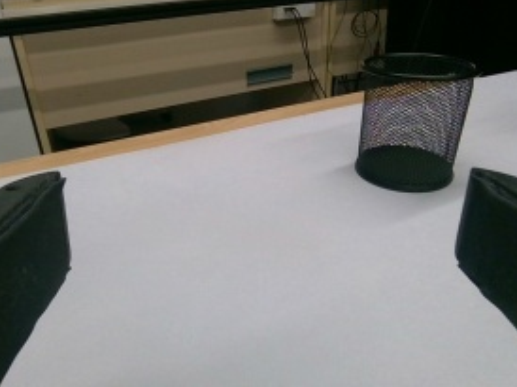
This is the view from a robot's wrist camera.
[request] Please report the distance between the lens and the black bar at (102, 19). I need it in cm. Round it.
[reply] Approximately 106 centimeters
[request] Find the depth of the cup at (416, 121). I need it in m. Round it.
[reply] Approximately 0.32 meters
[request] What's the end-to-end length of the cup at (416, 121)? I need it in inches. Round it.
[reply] Approximately 5 inches
